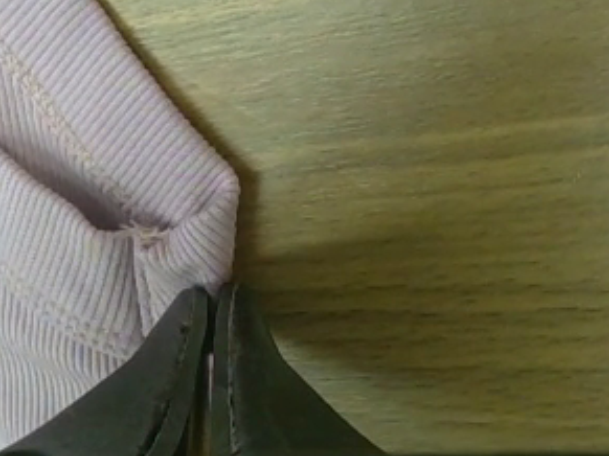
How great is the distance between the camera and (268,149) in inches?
5.58

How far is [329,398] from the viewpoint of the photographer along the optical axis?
0.512ft

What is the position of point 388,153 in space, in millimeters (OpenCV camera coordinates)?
(13, -12, 135)

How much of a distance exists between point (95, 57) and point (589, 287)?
91mm

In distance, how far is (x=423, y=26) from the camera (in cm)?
12.6

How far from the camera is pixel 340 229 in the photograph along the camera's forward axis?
0.469 feet

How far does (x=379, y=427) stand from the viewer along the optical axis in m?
0.155

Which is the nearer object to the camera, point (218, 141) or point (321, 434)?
point (321, 434)

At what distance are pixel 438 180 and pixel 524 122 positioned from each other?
16 millimetres

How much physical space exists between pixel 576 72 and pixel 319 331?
2.47 inches

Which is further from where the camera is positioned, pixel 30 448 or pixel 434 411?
pixel 434 411

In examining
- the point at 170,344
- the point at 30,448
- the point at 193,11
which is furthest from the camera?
the point at 193,11

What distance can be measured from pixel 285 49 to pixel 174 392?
0.206 ft

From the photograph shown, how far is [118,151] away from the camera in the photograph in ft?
0.481

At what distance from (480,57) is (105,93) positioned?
6.5 cm

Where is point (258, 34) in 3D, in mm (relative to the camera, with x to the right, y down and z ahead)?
(-8, -32, 135)

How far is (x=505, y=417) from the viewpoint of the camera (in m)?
0.146

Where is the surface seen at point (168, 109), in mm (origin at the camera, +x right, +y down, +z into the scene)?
(-24, -21, 143)

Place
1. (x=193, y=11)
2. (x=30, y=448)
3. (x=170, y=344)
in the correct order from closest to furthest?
1. (x=30, y=448)
2. (x=170, y=344)
3. (x=193, y=11)

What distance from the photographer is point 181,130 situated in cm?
14.3

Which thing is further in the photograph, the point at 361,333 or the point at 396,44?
the point at 361,333

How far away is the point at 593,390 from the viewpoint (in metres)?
0.139

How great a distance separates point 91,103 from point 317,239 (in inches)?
1.86
